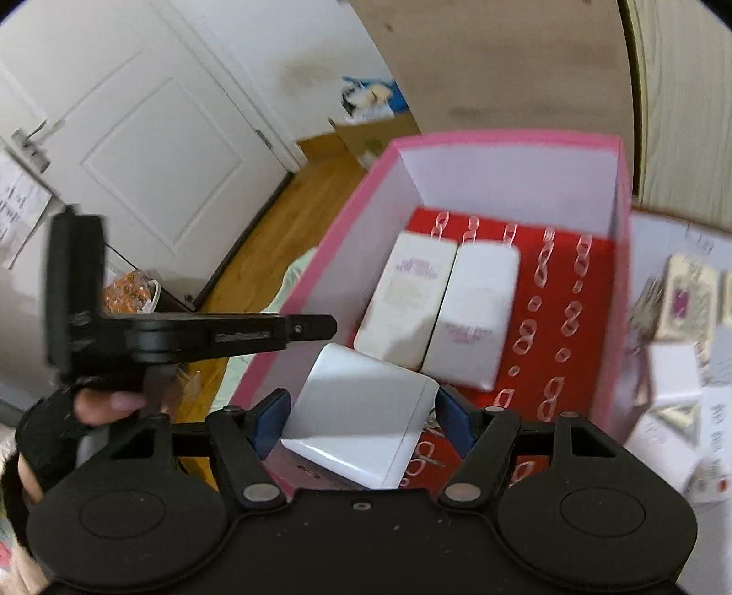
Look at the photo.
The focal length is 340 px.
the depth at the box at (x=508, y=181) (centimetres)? 26.1 centimetres
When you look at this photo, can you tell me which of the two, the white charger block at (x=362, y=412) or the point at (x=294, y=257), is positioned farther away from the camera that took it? The point at (x=294, y=257)
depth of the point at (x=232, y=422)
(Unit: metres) 0.087 metres
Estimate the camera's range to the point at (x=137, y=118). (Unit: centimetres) 86.9 centimetres
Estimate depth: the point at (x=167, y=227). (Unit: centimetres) 109.3 centimetres
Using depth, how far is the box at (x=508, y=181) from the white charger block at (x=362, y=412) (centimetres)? 24.2 centimetres
